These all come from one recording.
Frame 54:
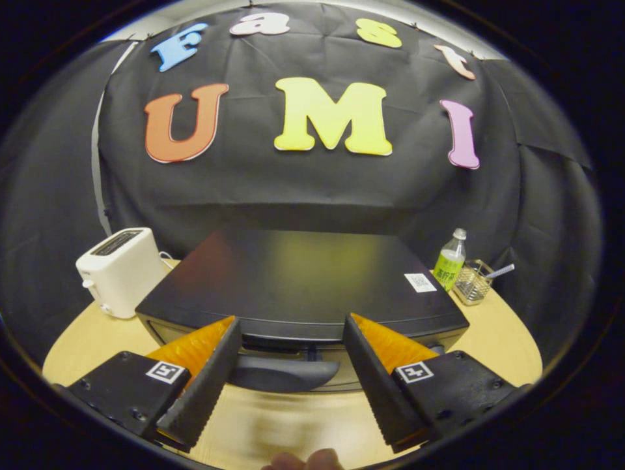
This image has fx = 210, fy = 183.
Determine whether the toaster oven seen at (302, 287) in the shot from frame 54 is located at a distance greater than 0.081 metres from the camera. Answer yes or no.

yes

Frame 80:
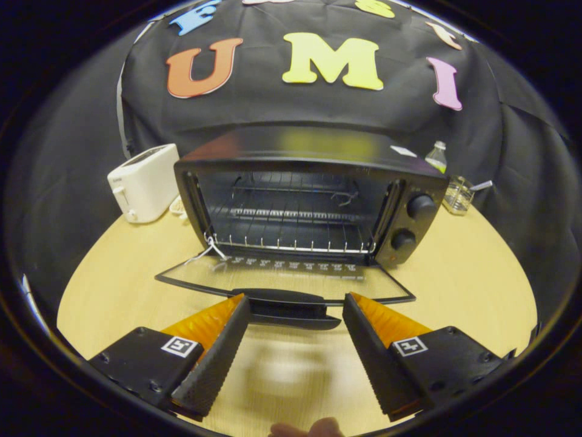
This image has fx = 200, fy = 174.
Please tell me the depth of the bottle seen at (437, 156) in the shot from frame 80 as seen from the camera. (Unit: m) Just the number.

0.365

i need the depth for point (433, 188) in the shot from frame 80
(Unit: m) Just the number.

0.181

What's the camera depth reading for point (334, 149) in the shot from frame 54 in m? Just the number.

0.530

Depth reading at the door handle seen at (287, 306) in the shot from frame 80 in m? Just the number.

0.152

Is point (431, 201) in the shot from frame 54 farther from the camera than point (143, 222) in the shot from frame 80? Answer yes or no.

yes

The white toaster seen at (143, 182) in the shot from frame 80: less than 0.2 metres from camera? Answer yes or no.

no

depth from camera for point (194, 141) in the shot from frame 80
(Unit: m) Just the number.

0.601

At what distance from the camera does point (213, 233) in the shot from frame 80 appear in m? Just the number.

0.291

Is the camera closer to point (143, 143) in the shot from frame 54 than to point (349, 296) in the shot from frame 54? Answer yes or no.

no

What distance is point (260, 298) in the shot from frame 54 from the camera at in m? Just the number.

0.179

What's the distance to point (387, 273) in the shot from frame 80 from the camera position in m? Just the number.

0.267

